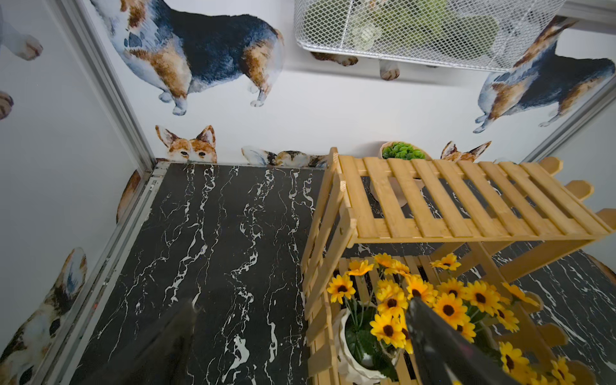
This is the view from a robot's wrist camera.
* **lateral correction for the wooden bar at column 452, row 215:** right
* **the white pot at column 356, row 373 sideways correction (m):** right 0.069
* **Vertical direction from the gripper axis to the white pot at column 356, row 373 in wrist view:** down
* **fingertip plane to the white pot at column 356, row 373 (m):** 0.080
